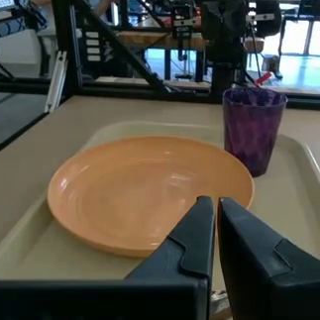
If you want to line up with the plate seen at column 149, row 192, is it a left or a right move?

left

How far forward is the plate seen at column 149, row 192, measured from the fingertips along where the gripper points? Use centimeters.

roughly 30.4 centimeters

